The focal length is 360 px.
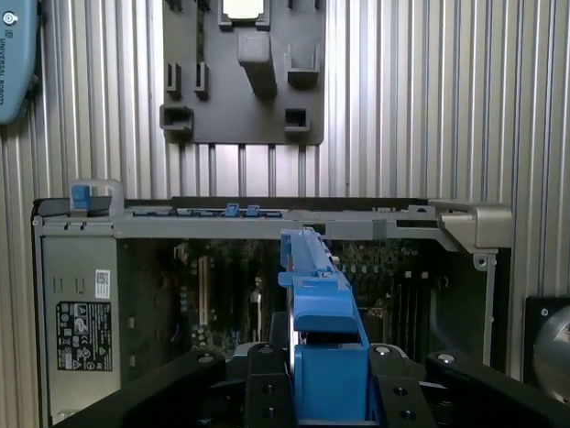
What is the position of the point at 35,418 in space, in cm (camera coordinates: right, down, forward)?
(-35.2, 28.8, 50.2)

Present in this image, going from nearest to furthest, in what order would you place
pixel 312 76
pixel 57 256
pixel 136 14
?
1. pixel 57 256
2. pixel 312 76
3. pixel 136 14

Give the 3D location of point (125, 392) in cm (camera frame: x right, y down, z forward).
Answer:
(-3.7, 4.1, 8.2)

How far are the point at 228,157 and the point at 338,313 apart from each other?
39.7cm

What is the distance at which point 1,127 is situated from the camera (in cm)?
47.8

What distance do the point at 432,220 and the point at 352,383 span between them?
0.829ft

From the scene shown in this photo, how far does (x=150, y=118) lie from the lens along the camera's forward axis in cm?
47.3

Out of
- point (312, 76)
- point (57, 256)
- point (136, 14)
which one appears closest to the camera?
point (57, 256)

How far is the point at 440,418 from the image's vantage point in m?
0.098

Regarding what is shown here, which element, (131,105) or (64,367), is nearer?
(64,367)

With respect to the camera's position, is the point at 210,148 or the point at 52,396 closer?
the point at 52,396

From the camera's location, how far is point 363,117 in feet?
1.533

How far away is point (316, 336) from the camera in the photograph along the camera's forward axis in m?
0.104

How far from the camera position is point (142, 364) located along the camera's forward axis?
365 mm

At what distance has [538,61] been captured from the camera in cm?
45.9

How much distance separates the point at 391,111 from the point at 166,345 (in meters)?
0.407

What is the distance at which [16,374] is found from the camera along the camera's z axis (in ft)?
1.633

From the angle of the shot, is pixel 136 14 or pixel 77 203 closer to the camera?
pixel 77 203

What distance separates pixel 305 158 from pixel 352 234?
0.194 m

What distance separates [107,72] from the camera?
47.1 cm

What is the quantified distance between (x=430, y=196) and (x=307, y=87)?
215 mm

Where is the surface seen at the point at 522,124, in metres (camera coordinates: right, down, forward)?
(0.311, -0.117, 0.464)

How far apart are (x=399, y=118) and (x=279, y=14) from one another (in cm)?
20.4
